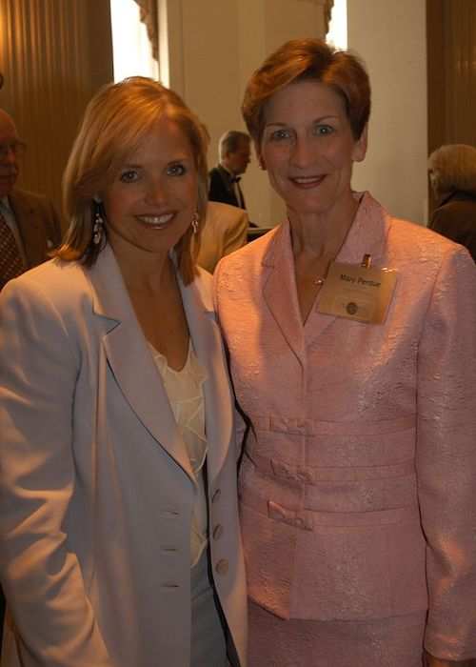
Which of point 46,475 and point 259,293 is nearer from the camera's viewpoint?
point 46,475

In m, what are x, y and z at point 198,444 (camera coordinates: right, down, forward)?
(-0.08, 0.22, 1.77)

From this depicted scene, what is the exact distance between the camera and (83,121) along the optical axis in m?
1.73

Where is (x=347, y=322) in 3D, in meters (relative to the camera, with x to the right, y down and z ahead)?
(0.22, -0.02, 1.76)

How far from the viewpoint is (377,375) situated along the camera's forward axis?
5.52 ft

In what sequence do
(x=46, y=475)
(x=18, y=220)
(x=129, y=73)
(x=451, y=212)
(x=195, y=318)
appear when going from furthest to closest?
1. (x=129, y=73)
2. (x=451, y=212)
3. (x=18, y=220)
4. (x=195, y=318)
5. (x=46, y=475)

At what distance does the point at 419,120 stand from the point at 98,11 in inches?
154

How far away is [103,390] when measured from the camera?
5.29 ft

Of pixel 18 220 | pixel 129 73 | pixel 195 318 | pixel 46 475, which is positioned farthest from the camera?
pixel 129 73

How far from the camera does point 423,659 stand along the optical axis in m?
1.73

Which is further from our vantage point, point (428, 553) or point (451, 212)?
point (451, 212)

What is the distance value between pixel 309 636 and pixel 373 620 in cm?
14

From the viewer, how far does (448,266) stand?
5.49ft

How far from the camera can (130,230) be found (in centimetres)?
176

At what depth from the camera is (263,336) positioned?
1836 mm

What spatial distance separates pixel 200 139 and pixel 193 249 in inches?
10.3

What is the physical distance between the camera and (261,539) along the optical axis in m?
1.81

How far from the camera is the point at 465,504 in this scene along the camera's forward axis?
1675 millimetres

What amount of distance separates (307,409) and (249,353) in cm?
18

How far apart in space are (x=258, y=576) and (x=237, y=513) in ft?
0.45

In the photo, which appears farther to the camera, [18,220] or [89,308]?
[18,220]

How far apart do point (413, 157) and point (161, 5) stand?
121 inches

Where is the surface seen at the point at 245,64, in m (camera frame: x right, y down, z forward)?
(0.08, -2.93, 9.58)
